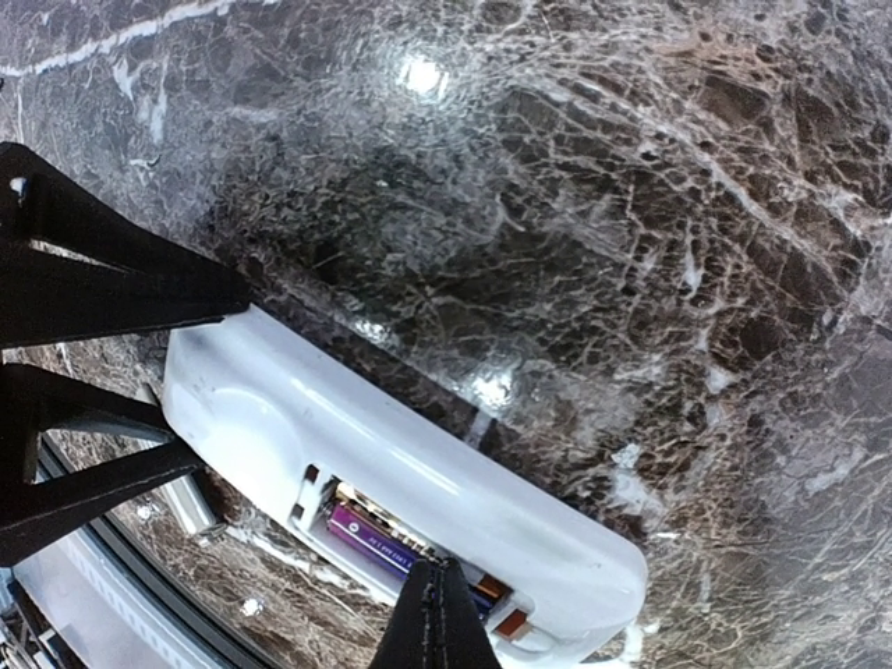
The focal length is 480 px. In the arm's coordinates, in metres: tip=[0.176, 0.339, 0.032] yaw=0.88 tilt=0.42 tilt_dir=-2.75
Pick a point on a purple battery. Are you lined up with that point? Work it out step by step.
Purple battery: pixel (349, 526)
Going straight down, the gripper lands at: (464, 526)
Gap right in the picture ≈ -0.021 m
Gap up in the picture ≈ 0.007 m
Picture right, in the arm's axes = (cos(yaw), sin(yaw)) = (cos(0.88), sin(0.88)) = (0.637, 0.771)
Picture up, in the arm's axes = (-sin(yaw), cos(yaw)) = (-0.771, 0.637)
Move = gap right × picture right + gap up × picture up = -0.021 × (0.637, 0.771) + 0.007 × (-0.771, 0.637) = (-0.019, -0.012) m
Goal = tip + move = (0.176, 0.339) + (-0.019, -0.012) = (0.157, 0.327) m
Distance to move = √((-0.019)² + (-0.012)²) = 0.022 m
Lined up (within 0.02 m)? 0.022 ≥ 0.02, so no
